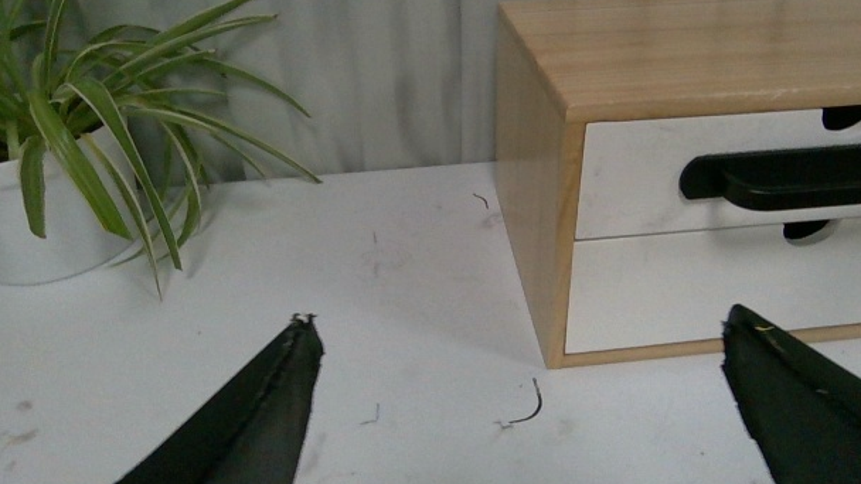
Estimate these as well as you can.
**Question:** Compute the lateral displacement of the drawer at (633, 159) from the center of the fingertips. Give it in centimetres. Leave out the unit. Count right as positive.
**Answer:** 9.6

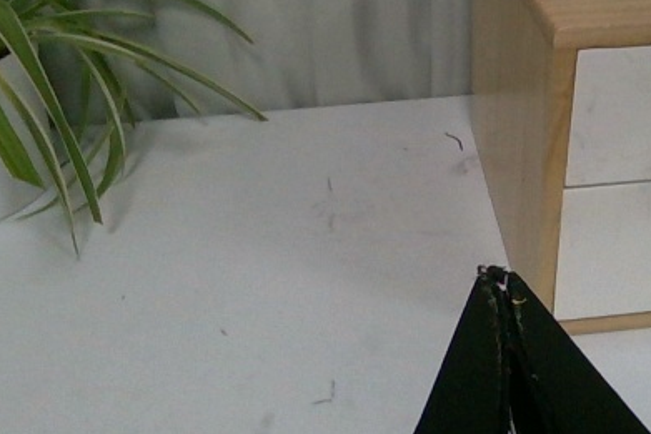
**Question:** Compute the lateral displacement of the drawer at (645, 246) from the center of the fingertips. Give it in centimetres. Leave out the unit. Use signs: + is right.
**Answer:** 12.0

